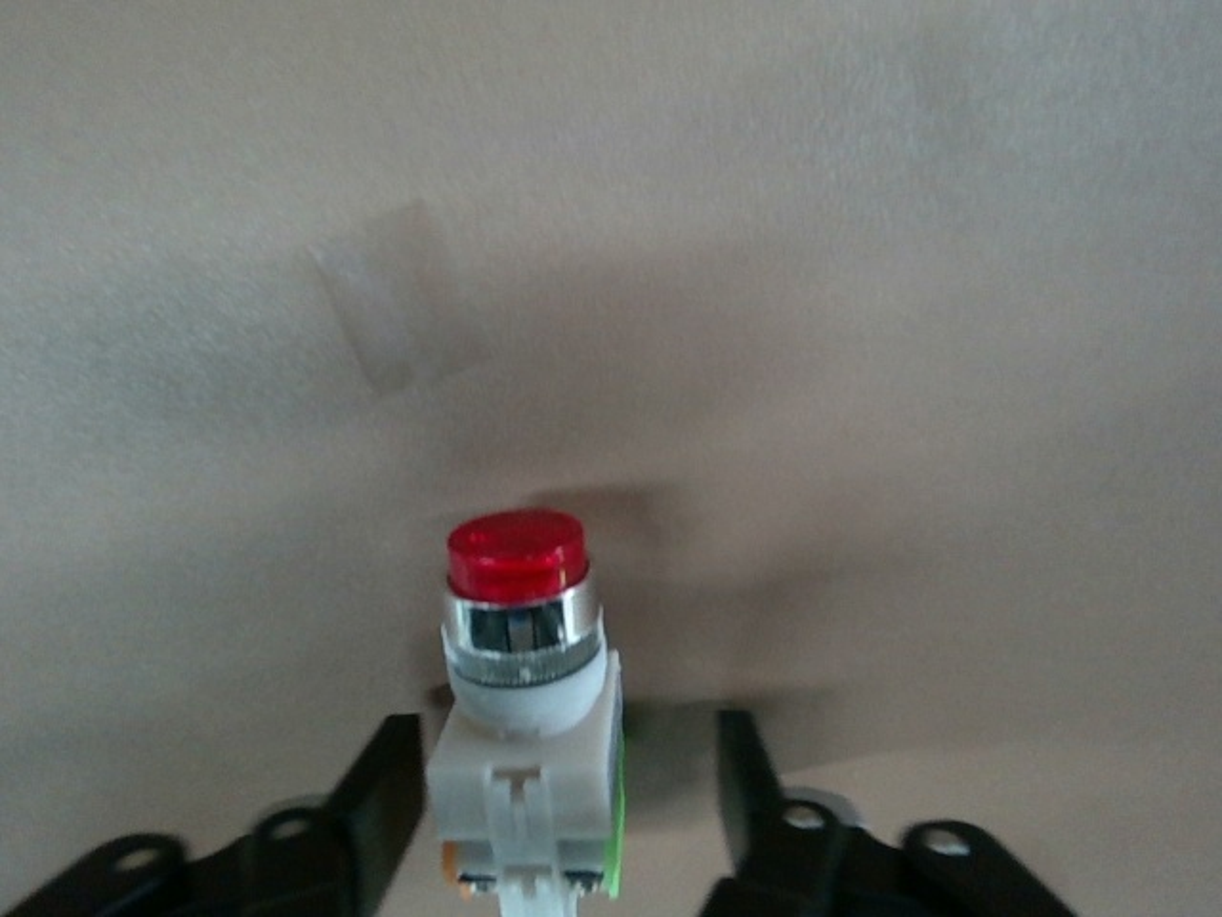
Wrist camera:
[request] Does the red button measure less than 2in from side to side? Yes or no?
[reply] Yes.
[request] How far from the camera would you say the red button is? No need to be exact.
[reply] Approx. 5in.
